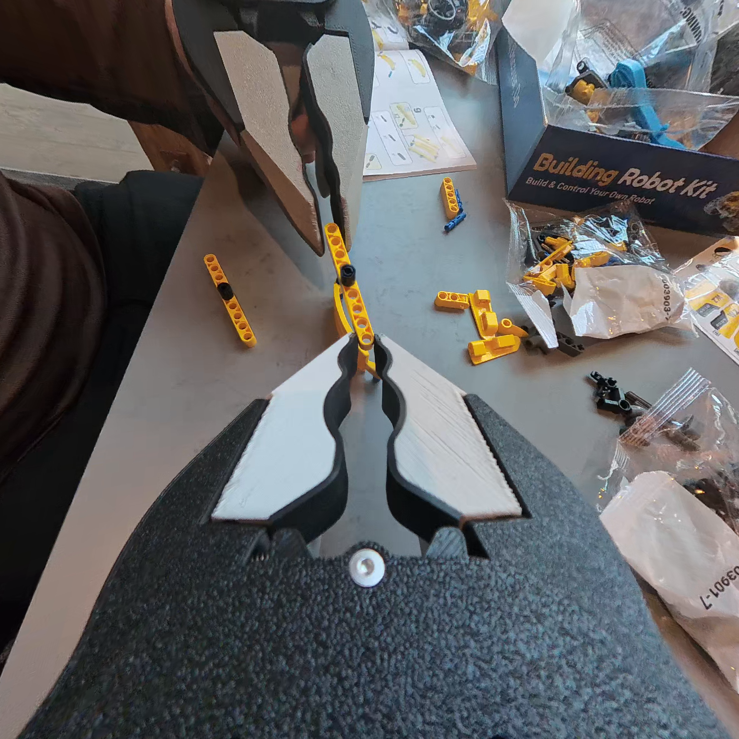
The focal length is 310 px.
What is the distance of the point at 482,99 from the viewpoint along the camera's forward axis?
325 mm

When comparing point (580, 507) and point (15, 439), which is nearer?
point (580, 507)

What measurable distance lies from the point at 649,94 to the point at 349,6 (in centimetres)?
19.4

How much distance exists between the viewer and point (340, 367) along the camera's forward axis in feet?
0.367

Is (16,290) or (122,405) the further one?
(16,290)

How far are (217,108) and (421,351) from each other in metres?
0.179

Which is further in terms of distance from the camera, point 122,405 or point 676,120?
point 676,120

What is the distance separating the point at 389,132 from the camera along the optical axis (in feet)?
0.933

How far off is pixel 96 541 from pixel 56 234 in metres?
0.283

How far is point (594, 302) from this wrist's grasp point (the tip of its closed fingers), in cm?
15.5

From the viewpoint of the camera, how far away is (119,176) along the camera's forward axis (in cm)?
111.9

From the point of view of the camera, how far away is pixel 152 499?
0.154 metres

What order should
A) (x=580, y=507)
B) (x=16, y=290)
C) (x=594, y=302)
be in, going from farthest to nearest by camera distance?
(x=16, y=290), (x=594, y=302), (x=580, y=507)

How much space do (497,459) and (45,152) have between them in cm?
179.7

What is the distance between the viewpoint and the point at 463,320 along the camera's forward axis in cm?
21.6

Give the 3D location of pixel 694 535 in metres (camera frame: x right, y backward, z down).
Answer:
(0.154, -0.147, 0.079)

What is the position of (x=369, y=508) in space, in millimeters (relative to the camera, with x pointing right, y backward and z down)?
(0, -163, 73)

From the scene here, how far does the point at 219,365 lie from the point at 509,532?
17.4 centimetres

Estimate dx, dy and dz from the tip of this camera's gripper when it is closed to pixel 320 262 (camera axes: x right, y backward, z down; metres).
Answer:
(-0.035, -0.069, -0.062)

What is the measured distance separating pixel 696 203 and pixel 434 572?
36.5 cm

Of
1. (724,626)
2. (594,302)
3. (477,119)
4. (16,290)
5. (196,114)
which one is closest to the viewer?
(724,626)

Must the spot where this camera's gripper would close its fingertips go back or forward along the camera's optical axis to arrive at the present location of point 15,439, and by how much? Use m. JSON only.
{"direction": "forward", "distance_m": 0.075}

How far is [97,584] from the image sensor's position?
13.9 cm

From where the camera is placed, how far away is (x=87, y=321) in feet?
0.908

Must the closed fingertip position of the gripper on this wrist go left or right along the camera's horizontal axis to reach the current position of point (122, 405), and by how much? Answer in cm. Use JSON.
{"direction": "left", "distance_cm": 13.5}

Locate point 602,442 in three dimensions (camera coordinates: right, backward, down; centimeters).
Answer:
(14.4, -19.2, 4.5)

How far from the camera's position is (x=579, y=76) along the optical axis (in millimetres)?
282
